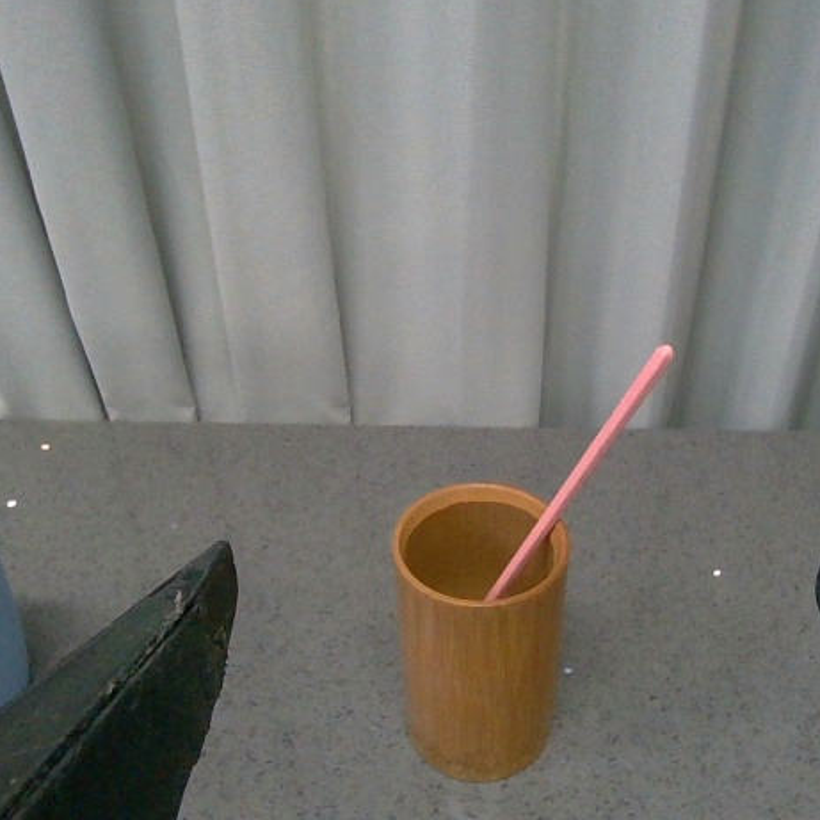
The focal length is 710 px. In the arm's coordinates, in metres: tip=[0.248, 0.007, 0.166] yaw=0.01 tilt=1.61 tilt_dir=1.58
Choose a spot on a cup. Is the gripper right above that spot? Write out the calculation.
Cup: at (479, 660)
Where the gripper would land: below the picture
Error right in the picture: about -0.003 m
Error up in the picture: about 0.142 m
Picture right, in the arm's axes = (cos(yaw), sin(yaw)) = (cos(0.01), sin(0.01)) = (1.000, 0.010)
Picture up, in the arm's axes = (-sin(yaw), cos(yaw)) = (-0.010, 1.000)
Move = error right * picture right + error up * picture up = -0.003 * (1.000, 0.010) + 0.142 * (-0.010, 1.000) = (-0.004, 0.142) m
Target = tip + move = (0.248, 0.007) + (-0.004, 0.142) = (0.244, 0.149) m
Length of the move = sqrt((-0.004)^2 + 0.142^2) = 0.142 m
Lined up (within 0.02 m)? 0.142 >= 0.02, so no
